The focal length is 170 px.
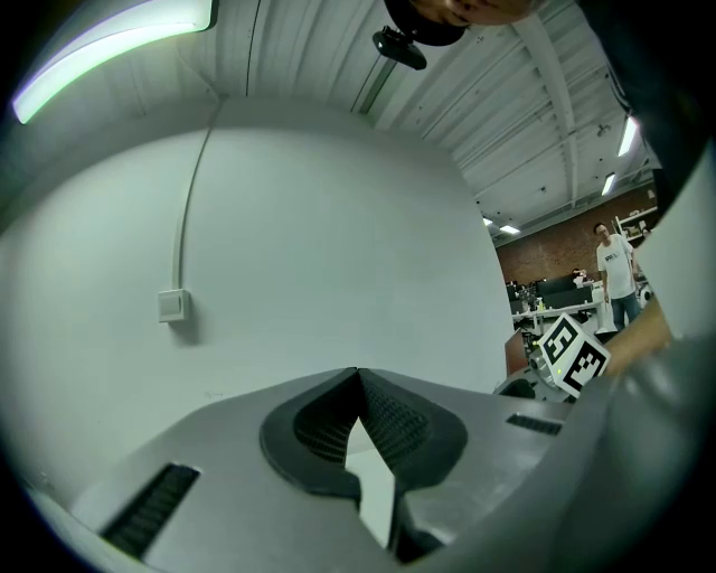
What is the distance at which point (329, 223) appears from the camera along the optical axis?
63.5 cm

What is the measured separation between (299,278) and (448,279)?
29.64 inches

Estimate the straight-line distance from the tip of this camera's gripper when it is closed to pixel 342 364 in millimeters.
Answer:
475

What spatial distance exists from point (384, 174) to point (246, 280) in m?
0.880

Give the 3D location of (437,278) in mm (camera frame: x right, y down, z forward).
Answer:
(416, -45, 820)

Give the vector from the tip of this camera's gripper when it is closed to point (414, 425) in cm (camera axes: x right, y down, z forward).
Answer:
(1.5, 0.2, -5.6)

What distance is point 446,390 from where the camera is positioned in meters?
0.065

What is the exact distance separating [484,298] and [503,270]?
18.781 ft

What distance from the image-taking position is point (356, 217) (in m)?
0.693

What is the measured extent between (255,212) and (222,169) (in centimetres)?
27.8

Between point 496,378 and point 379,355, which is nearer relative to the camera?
point 379,355

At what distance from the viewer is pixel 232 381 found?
389mm

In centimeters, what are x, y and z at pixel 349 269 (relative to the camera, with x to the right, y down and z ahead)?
(-2.8, -6.6, 62.5)

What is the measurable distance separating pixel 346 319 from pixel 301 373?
22.8cm

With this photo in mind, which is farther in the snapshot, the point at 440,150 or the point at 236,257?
the point at 440,150

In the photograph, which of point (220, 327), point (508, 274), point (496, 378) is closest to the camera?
point (220, 327)

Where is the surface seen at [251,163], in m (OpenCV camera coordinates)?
(-0.445, -0.518, 0.550)

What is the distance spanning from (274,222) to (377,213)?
0.452 meters

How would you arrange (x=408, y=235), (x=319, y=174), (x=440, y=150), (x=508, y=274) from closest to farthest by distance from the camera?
(x=319, y=174)
(x=408, y=235)
(x=440, y=150)
(x=508, y=274)

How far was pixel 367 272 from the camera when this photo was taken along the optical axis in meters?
0.653

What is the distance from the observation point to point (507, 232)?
338.3 centimetres

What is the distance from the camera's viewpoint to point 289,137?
0.655 m

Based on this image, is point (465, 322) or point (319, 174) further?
point (465, 322)

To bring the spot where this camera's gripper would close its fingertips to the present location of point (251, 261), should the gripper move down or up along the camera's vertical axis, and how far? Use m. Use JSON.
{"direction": "up", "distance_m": 0.135}

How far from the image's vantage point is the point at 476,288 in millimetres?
969

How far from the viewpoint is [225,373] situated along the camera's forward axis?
1.268 feet

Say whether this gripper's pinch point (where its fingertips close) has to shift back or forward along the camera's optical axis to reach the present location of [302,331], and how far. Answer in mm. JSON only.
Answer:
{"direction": "forward", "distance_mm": 399}
